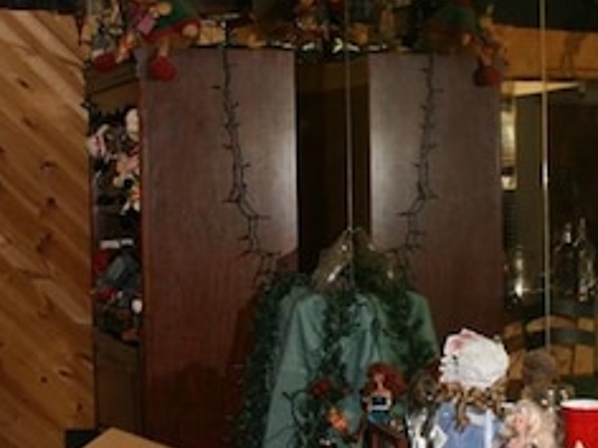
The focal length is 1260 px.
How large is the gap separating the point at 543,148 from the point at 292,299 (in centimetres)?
101

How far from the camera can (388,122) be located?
4499mm

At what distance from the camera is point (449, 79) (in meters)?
4.26

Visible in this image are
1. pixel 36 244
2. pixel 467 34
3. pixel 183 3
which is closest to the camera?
pixel 467 34

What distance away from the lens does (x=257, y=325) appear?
431cm

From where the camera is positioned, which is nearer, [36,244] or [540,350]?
[540,350]

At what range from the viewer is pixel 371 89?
4520 millimetres

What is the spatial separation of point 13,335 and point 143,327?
1.05 meters

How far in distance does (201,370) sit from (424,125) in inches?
51.7

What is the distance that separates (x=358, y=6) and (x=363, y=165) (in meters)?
0.61

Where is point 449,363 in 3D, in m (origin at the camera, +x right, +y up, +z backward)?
(0.38, -0.35, -3.12)

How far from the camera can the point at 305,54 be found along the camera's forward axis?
504 centimetres

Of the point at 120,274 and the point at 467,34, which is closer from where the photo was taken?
the point at 467,34

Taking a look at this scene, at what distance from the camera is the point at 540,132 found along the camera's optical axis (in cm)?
361

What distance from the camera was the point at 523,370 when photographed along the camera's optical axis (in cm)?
340

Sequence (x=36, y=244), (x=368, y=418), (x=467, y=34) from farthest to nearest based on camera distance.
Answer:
(x=36, y=244), (x=467, y=34), (x=368, y=418)

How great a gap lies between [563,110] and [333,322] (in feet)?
3.42

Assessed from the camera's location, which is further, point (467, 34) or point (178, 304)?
point (178, 304)

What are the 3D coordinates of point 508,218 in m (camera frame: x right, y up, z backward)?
(0.65, 0.02, -3.86)

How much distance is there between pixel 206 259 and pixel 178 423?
2.09 feet

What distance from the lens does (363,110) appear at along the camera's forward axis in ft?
15.1

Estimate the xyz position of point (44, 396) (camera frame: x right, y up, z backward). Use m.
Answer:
(-1.13, -0.77, -5.69)

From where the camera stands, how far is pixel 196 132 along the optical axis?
15.9ft
